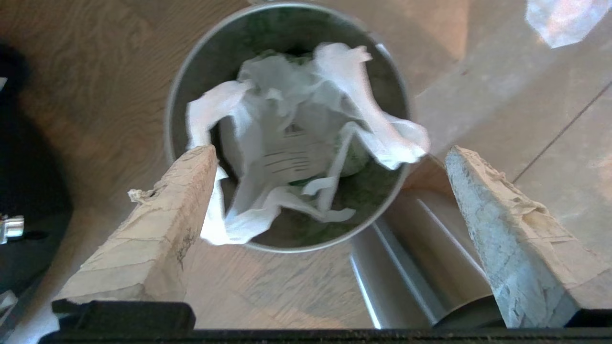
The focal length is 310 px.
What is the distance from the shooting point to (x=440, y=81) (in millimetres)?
541

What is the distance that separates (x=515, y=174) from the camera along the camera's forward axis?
575mm

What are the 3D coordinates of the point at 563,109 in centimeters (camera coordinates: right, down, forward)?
(46.4, -11.5, 55.3)

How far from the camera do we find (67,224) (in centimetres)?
54.7

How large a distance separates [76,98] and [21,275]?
0.997 feet

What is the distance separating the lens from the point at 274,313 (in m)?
0.63

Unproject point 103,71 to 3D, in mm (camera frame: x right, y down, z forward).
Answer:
(-355, -177, 538)

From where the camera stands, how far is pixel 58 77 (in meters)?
0.54

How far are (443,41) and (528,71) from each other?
0.532ft

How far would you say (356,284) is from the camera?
0.62 m

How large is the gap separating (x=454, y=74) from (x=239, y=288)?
57.2 cm

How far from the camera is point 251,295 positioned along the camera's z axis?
0.62 metres

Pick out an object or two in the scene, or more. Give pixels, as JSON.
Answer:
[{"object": "trash bag", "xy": [306, 144]}]

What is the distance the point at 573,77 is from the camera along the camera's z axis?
54.3 centimetres

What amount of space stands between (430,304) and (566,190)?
1.524 feet
